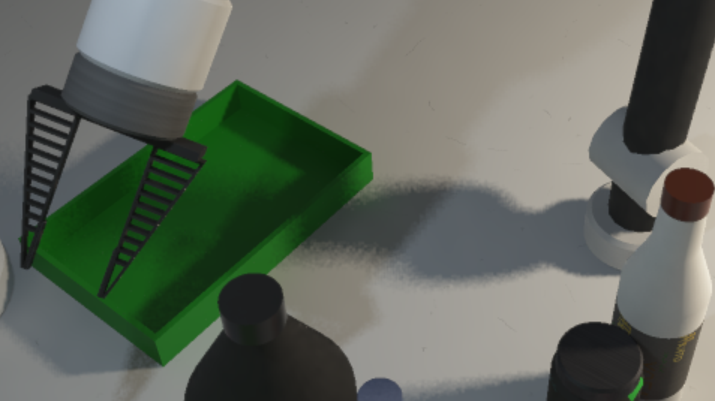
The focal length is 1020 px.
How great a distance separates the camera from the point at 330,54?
1.087 m

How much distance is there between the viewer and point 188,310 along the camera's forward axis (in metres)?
0.820

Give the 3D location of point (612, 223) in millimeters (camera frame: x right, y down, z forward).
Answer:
(214, 20, 855)

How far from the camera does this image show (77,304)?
0.875m

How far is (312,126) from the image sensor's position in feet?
3.153

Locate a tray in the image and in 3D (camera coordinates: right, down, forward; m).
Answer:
(207, 220), at (-0.134, 0.018, 0.928)

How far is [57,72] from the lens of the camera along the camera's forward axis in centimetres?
109.1

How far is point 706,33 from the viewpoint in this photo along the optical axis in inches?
27.68

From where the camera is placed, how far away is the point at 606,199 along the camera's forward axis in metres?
0.874

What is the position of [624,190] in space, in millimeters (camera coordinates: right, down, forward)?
(214, -8, 813)

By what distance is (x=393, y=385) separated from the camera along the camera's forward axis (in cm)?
68.0

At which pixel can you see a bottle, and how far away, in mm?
[667, 294], 654 mm
